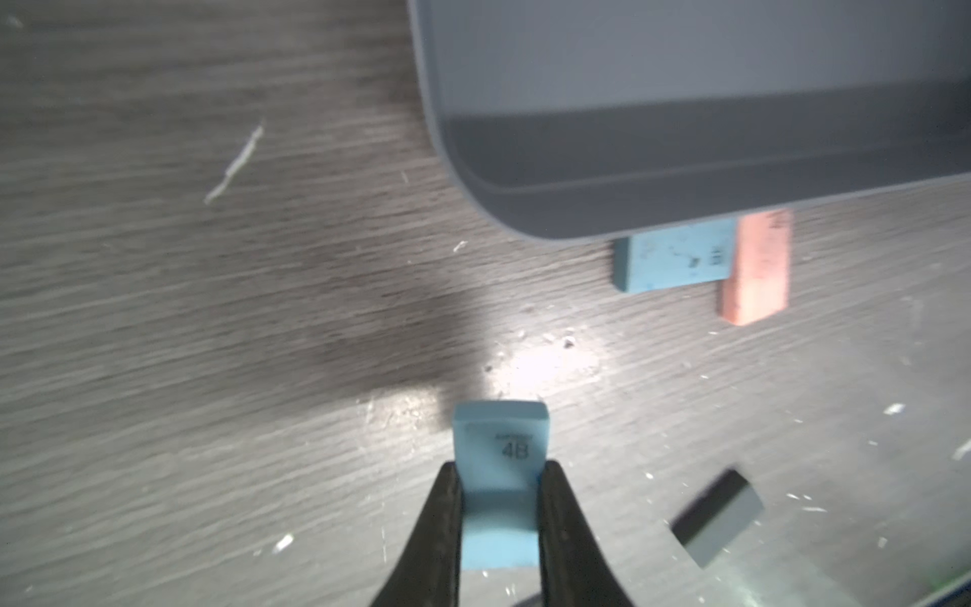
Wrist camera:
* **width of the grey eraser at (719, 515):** 27 mm
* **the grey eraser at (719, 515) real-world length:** 43 mm
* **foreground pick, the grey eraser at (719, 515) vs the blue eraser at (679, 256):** the blue eraser
